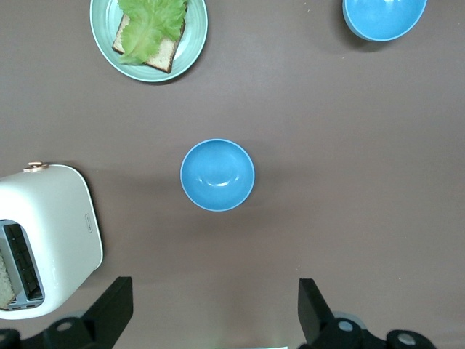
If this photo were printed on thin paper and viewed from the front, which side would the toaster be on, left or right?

Left

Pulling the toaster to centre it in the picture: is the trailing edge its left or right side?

Left

